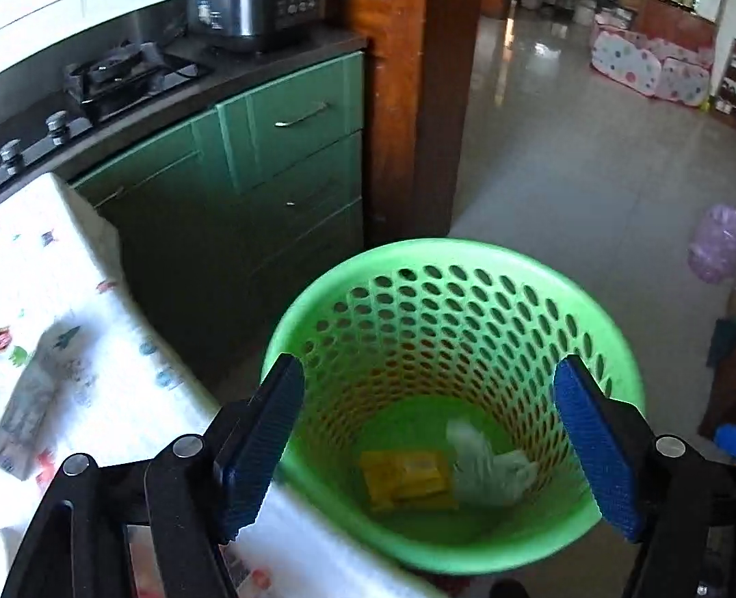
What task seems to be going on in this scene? Throwing trash into a bin
The spot at pixel (524, 95) closer than the yellow packet at (405, 480)? Reply YES or NO. NO.
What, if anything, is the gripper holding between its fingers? The gripper is holding nothing; its fingers are open and empty.
Determine the distance from the spot at pixel (524, 95) to the gas hob at (111, 76). Give it in cm. No need to be exact. About 252 cm, straight-line.
i need the depth for the table at (84, 302)
Give it in cm. No need to be exact. That's 30 cm.
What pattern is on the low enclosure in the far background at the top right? It has a pattern of colored polka dots.
